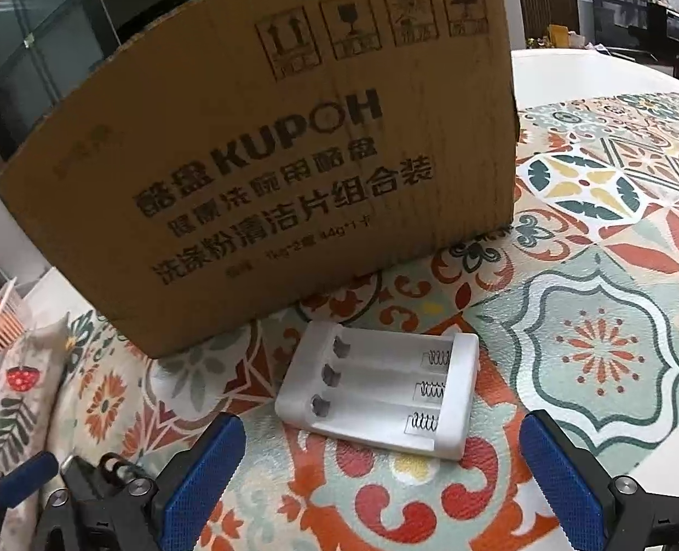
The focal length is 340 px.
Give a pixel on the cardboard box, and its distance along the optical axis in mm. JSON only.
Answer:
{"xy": [277, 171], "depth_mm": 125}

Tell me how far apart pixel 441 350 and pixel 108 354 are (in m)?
0.24

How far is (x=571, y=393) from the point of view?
0.331 feet

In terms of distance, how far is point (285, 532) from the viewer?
0.10 m

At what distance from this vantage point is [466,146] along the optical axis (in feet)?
0.43

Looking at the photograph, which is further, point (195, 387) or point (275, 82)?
point (195, 387)

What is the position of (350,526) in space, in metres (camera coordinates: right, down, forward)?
(0.001, 0.089, 0.096)

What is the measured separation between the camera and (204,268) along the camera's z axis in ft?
0.49

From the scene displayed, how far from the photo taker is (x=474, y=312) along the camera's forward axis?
14.1 centimetres

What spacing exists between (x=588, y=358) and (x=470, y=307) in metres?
0.06

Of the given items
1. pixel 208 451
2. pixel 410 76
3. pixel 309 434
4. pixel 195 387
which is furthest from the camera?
pixel 195 387

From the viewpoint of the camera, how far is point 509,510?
3.22 inches

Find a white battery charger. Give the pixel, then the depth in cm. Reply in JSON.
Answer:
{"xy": [381, 387], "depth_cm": 12.3}

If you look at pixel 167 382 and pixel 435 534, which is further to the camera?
pixel 167 382

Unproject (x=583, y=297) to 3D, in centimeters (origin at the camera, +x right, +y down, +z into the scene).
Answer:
(11.2, 0.7, 12.7)

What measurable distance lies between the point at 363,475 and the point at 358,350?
0.169 ft

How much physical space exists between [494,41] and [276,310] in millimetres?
165

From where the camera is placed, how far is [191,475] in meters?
0.07

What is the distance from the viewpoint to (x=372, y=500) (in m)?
0.10
